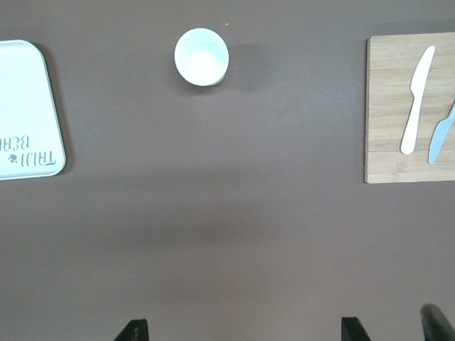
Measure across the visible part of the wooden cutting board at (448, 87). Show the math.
Physical span ≈ 23.9 cm
Edges: (446, 33), (452, 180)
Span in pixels = √((452 − 446)² + (180 − 33)²) = 147 px
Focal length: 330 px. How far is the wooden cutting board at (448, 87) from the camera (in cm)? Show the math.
Depth = focal length × physical span ÷ span in pixels = 330 × 23.9 ÷ 147 = 53.7 cm
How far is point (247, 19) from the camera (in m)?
0.53
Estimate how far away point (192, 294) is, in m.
0.62
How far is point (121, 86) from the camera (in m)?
0.55
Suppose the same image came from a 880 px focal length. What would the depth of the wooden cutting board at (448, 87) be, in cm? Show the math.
Depth = focal length × physical span ÷ span in pixels = 880 × 23.9 ÷ 147 = 143.1 cm
